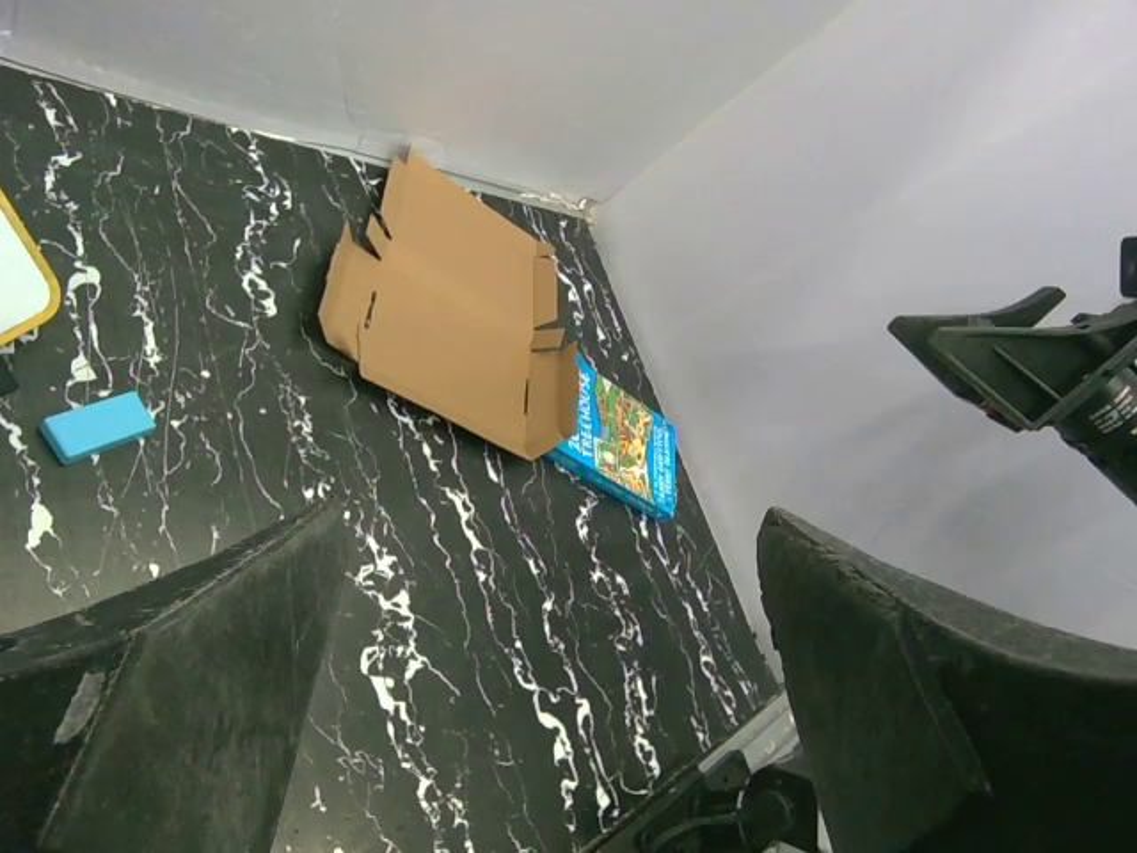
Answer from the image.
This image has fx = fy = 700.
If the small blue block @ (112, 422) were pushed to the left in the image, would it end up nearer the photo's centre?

no

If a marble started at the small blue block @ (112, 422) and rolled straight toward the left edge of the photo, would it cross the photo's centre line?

no

